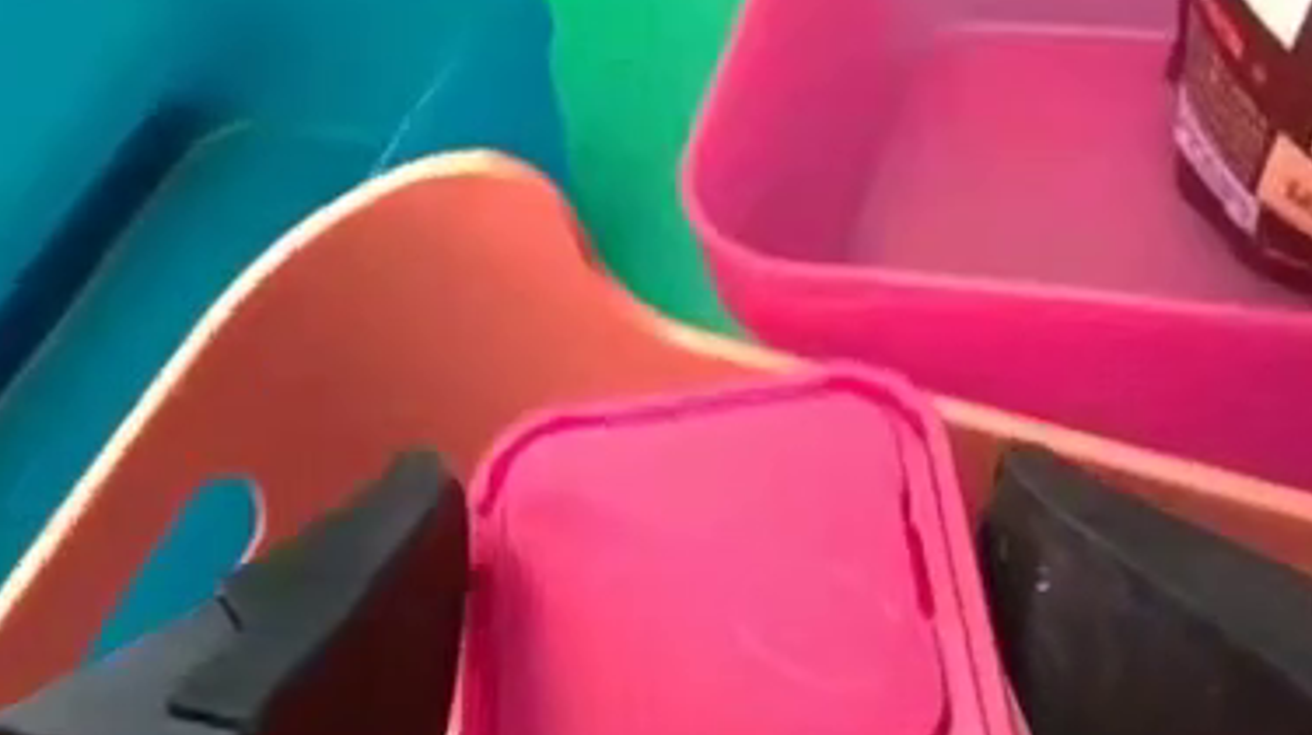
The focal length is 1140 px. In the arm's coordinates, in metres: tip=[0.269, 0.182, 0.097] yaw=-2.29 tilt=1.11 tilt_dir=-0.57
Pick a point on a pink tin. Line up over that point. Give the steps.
Pink tin: pixel (708, 631)
Going straight down, the gripper lands at: (719, 507)
Error right in the image: about -0.001 m
Error up in the image: about -0.014 m
Image right, in the arm's axes = (cos(yaw), sin(yaw)) = (cos(-2.29), sin(-2.29)) = (-0.659, -0.752)
Image up, in the arm's axes = (-sin(yaw), cos(yaw)) = (0.752, -0.659)
Move = error right * image right + error up * image up = -0.001 * (-0.659, -0.752) + (-0.014) * (0.752, -0.659) = (-0.010, 0.010) m
Goal = tip + move = (0.269, 0.182) + (-0.010, 0.010) = (0.259, 0.192) m
Length of the move = sqrt((-0.010)^2 + 0.010^2) = 0.014 m
Already lined up (within 0.02 m)? 0.014 < 0.02, so yes
